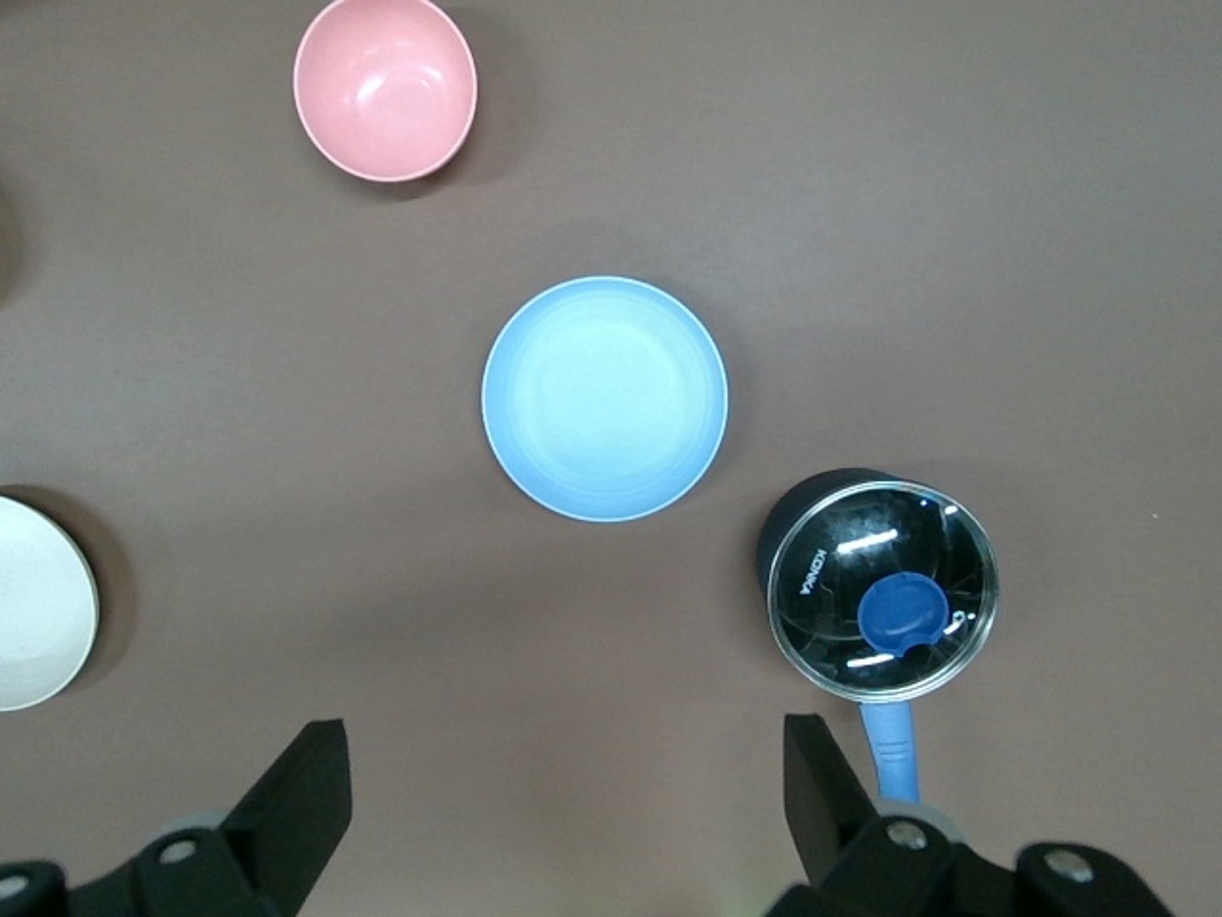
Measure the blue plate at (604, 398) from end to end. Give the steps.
Real size ≈ 20.2 cm
Endpoints: (482, 400), (728, 400)
Size in the image = 728 − 482 = 246 px
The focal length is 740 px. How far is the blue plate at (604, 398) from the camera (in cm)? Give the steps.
Distance from the camera = focal length × real size / size in the image = 740 × 20.2 / 246 = 60.8 cm
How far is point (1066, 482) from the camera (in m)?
0.62
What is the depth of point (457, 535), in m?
0.65
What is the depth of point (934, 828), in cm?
10.5
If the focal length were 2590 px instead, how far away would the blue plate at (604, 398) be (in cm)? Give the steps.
Distance from the camera = focal length × real size / size in the image = 2590 × 20.2 / 246 = 212.7 cm
